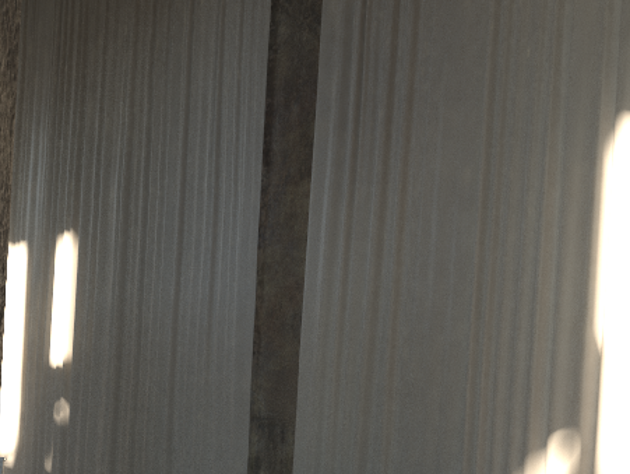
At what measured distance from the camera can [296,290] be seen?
1484 centimetres

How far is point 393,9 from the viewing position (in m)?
14.1

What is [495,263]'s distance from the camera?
12432mm

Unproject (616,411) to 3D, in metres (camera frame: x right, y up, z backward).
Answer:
(2.72, -1.56, -11.07)

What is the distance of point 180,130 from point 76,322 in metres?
3.35

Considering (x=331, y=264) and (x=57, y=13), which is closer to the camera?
(x=331, y=264)

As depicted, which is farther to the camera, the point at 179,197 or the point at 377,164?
the point at 179,197

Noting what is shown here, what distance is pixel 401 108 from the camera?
13749mm

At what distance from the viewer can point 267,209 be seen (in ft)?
50.9

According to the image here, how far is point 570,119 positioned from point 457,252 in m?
1.72

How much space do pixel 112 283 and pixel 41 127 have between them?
3.46 meters

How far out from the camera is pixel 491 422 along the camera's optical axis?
12137 millimetres

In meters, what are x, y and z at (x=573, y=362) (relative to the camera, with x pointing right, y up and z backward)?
(2.41, -1.17, -11.53)

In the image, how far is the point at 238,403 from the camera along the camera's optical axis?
15062 millimetres

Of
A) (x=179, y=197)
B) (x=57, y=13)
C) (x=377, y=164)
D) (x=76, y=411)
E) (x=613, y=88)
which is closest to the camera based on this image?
(x=613, y=88)

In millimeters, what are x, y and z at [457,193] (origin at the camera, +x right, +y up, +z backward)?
(1453, 416, -12967)

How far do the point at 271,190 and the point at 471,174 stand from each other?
3365 mm

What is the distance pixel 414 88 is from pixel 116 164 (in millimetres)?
5745

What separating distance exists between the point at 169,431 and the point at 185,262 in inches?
87.8

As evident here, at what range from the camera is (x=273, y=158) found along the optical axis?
15.6m

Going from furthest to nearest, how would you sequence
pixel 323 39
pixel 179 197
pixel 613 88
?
1. pixel 179 197
2. pixel 323 39
3. pixel 613 88

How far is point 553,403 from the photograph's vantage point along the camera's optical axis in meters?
11.5

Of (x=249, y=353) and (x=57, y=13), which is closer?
(x=249, y=353)
